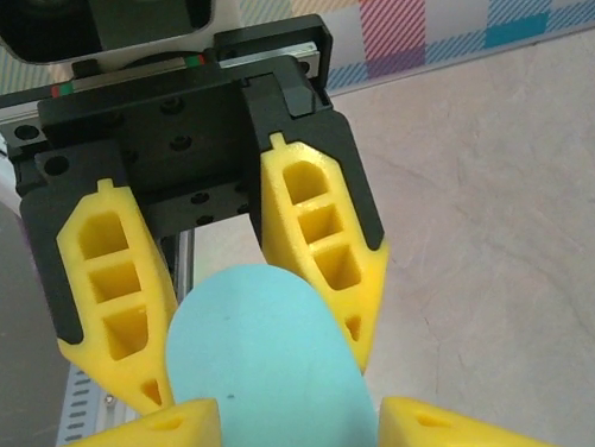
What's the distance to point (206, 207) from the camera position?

around 0.164 m

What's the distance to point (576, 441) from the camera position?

around 0.340 m

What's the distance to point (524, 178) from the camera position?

around 0.492 m

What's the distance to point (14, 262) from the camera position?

around 0.587 m

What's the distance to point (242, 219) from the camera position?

around 0.546 m

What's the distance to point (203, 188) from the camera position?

around 0.158 m

